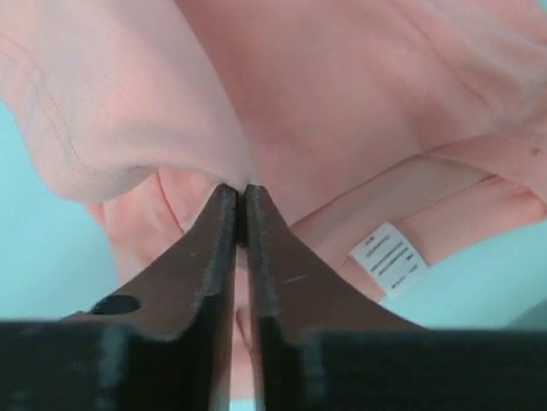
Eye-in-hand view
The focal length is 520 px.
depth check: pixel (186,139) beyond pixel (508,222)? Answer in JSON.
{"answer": false}
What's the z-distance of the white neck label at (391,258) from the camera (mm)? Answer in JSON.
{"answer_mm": 278}
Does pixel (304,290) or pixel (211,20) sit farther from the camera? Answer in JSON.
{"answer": "pixel (211,20)"}
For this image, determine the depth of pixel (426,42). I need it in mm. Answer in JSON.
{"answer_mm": 264}
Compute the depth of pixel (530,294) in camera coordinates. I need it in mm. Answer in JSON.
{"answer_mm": 286}
